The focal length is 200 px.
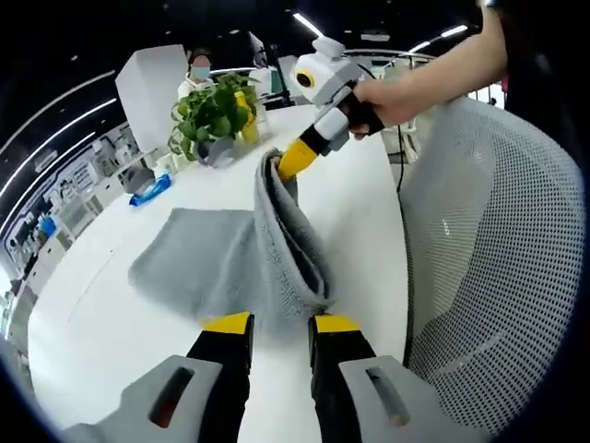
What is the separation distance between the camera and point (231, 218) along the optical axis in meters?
0.312

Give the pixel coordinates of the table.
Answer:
(101,323)

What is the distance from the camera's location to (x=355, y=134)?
22.7 centimetres

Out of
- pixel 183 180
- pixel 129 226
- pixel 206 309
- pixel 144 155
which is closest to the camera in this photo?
pixel 206 309

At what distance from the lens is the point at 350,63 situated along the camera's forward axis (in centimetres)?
16.5

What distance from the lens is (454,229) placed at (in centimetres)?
14.4

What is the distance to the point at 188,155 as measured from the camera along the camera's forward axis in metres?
0.607

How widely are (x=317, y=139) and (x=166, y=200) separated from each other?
0.477 m

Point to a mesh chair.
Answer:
[498,268]

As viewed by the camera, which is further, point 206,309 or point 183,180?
point 183,180

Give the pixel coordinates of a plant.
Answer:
(214,109)

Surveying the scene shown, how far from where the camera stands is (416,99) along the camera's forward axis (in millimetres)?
167

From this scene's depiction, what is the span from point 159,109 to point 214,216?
10.478 feet

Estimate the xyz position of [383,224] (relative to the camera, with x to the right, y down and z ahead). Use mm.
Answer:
(134, 0, 248)

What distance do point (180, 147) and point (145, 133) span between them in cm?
303.7

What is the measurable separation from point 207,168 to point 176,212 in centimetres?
26.0

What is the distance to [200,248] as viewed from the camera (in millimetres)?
276

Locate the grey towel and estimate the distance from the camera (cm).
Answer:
(235, 263), 23.8 cm

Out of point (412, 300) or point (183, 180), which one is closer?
point (412, 300)

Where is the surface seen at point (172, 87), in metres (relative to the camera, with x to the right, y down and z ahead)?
(-1.932, -2.311, 2.243)

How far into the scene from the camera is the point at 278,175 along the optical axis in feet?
0.648
